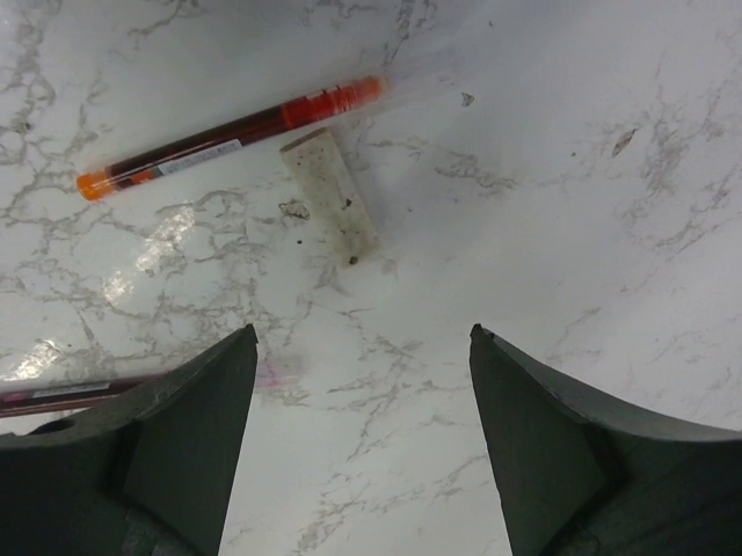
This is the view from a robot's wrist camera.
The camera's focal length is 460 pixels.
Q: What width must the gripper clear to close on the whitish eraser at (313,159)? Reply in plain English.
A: The width of the whitish eraser at (313,159) is 1.9 cm.
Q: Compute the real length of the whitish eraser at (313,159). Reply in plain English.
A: The maximum extent of the whitish eraser at (313,159) is roughly 5.3 cm.
